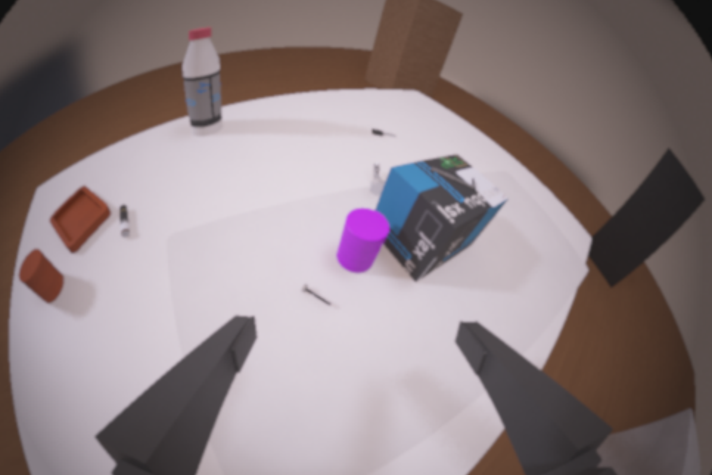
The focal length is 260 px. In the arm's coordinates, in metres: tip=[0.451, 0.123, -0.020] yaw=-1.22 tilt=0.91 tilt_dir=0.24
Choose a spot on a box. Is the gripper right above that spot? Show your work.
Box: at (435, 211)
Where the gripper would land if lowered straight down: (335, 365)
Error right in the picture: about 0.057 m
Error up in the picture: about 0.093 m
Picture right, in the arm's axes = (cos(yaw), sin(yaw)) = (cos(-1.22), sin(-1.22)) = (0.344, -0.939)
Picture up, in the arm's axes = (-sin(yaw), cos(yaw)) = (0.939, 0.344)
Move = error right * picture right + error up * picture up = 0.057 * (0.344, -0.939) + 0.093 * (0.939, 0.344) = (0.107, -0.022) m
New position = tip + move = (0.451, 0.123) + (0.107, -0.022) = (0.558, 0.101) m
Distance to move = sqrt(0.107^2 + (-0.022)^2) = 0.109 m
Lined up (within 0.02 m)? 0.109 >= 0.02, so no
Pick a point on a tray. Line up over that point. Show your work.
Tray: at (78, 217)
Where the gripper would land if lowered straight down: (335, 365)
Error right in the picture: about -0.319 m
Error up in the picture: about 0.107 m
Picture right, in the arm's axes = (cos(yaw), sin(yaw)) = (cos(-1.22), sin(-1.22)) = (0.344, -0.939)
Picture up, in the arm's axes = (-sin(yaw), cos(yaw)) = (0.939, 0.344)
Move = error right * picture right + error up * picture up = -0.319 * (0.344, -0.939) + 0.107 * (0.939, 0.344) = (-0.009, 0.336) m
New position = tip + move = (0.451, 0.123) + (-0.009, 0.336) = (0.442, 0.459) m
Distance to move = sqrt((-0.009)^2 + 0.336^2) = 0.336 m
Lined up before the move (within 0.02 m)? 0.336 >= 0.02, so no
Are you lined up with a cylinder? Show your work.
Cylinder: at (361, 239)
Where the gripper would land if lowered straight down: (335, 365)
Error right in the picture: about 0.008 m
Error up in the picture: about 0.081 m
Picture right, in the arm's axes = (cos(yaw), sin(yaw)) = (cos(-1.22), sin(-1.22)) = (0.344, -0.939)
Picture up, in the arm's axes = (-sin(yaw), cos(yaw)) = (0.939, 0.344)
Move = error right * picture right + error up * picture up = 0.008 * (0.344, -0.939) + 0.081 * (0.939, 0.344) = (0.079, 0.020) m
New position = tip + move = (0.451, 0.123) + (0.079, 0.020) = (0.530, 0.143) m
Distance to move = sqrt(0.079^2 + 0.020^2) = 0.081 m
Lined up (within 0.02 m)? 0.081 >= 0.02, so no
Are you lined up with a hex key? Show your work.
Hex key: at (454, 179)
Where the gripper would land if lowered straight down: (335, 365)
Error right in the picture: about 0.084 m
Error up in the picture: about 0.136 m
Picture right, in the arm's axes = (cos(yaw), sin(yaw)) = (cos(-1.22), sin(-1.22)) = (0.344, -0.939)
Picture up, in the arm's axes = (-sin(yaw), cos(yaw)) = (0.939, 0.344)
Move = error right * picture right + error up * picture up = 0.084 * (0.344, -0.939) + 0.136 * (0.939, 0.344) = (0.157, -0.032) m
New position = tip + move = (0.451, 0.123) + (0.157, -0.032) = (0.608, 0.091) m
Distance to move = sqrt(0.157^2 + (-0.032)^2) = 0.160 m
Lined up (within 0.02 m)? 0.160 >= 0.02, so no
